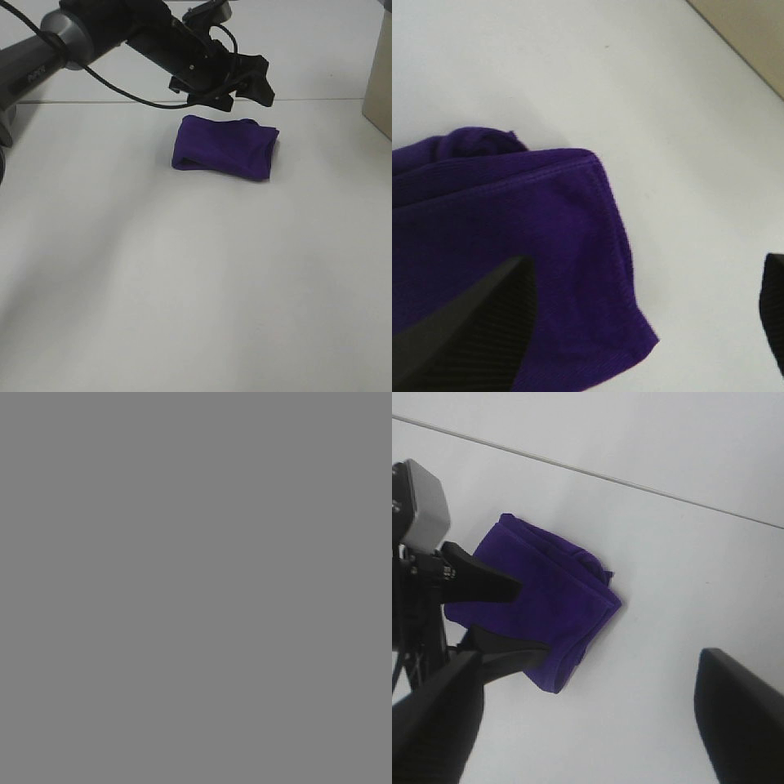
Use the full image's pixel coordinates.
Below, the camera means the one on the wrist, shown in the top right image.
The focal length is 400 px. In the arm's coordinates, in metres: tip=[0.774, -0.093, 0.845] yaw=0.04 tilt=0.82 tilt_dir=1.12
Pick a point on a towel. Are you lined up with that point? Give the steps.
Towel: at (495, 212)
Where the gripper would land if lowered straight down: (542, 300)
Error right in the picture ≈ -0.030 m
Error up in the picture ≈ 0.045 m
Picture right, in the arm's axes = (cos(yaw), sin(yaw)) = (cos(0.04), sin(0.04)) = (0.999, 0.040)
Picture up, in the arm's axes = (-sin(yaw), cos(yaw)) = (-0.040, 0.999)
Move = error right × picture right + error up × picture up = -0.030 × (0.999, 0.040) + 0.045 × (-0.040, 0.999) = (-0.032, 0.044) m
Goal = tip + move = (0.774, -0.093) + (-0.032, 0.044) = (0.742, -0.049) m
Length of the move = √((-0.032)² + 0.044²) = 0.054 m
Lined up (within 0.02 m)? 0.054 ≥ 0.02, so no
